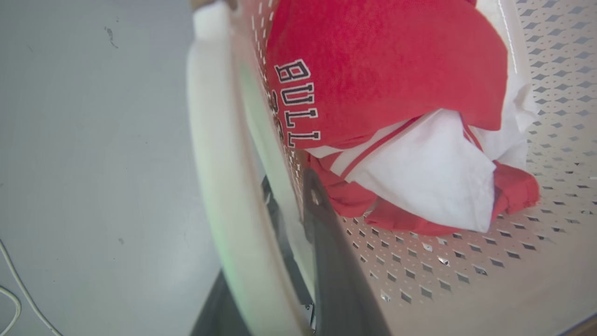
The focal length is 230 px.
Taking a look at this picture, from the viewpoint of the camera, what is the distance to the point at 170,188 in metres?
0.460

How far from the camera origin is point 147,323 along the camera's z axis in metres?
0.429

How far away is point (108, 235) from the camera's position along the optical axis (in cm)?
45.4

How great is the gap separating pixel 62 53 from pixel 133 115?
0.171 metres

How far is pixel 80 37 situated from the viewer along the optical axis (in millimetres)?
404

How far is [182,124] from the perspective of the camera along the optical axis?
1.466ft

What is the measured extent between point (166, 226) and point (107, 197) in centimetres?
13.1

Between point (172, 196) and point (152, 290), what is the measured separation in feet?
0.592

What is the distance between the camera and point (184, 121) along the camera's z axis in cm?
44.6

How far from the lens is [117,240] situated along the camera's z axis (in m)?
0.454

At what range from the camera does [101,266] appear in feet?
1.437

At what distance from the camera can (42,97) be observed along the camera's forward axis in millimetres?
414

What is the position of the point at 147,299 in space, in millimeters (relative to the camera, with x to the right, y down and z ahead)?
(-287, 266, 424)

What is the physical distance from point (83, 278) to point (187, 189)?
0.272 m

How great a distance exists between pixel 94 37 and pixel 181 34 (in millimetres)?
160

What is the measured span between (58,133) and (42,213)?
16.5 centimetres

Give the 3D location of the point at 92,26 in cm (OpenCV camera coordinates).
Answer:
(-38.0, -24.5, 40.4)

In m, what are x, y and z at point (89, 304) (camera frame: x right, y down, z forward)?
(-0.410, 0.284, 0.424)
